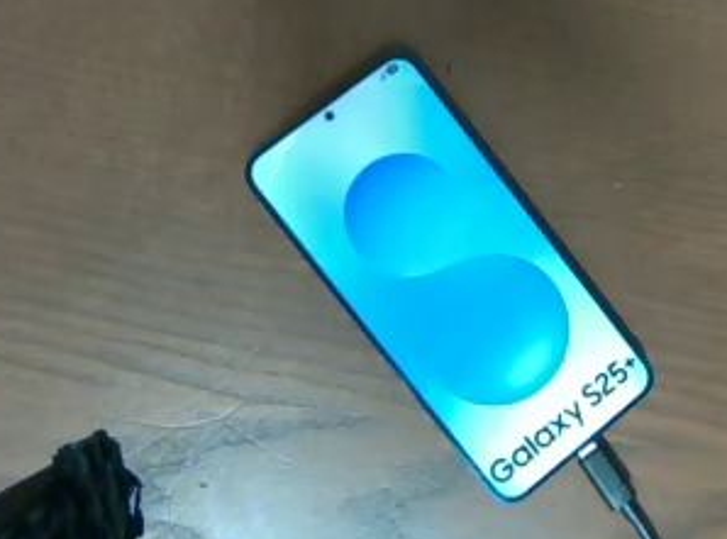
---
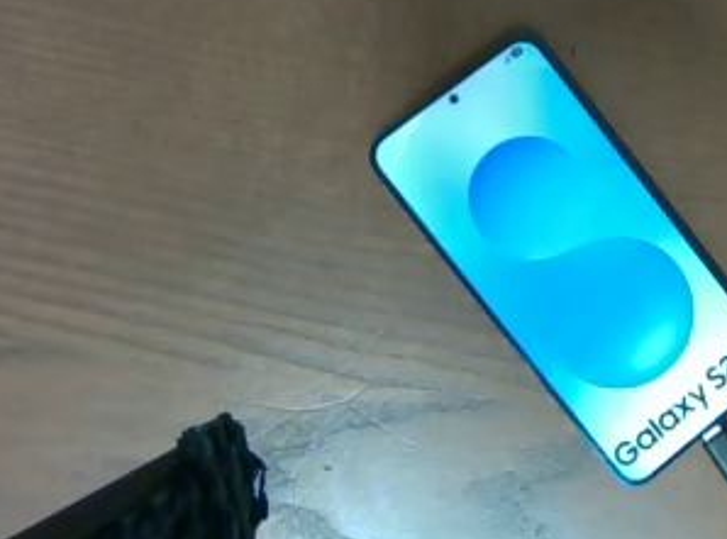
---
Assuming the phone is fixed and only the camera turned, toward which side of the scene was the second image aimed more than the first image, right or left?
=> left
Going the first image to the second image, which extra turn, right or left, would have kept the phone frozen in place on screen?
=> right
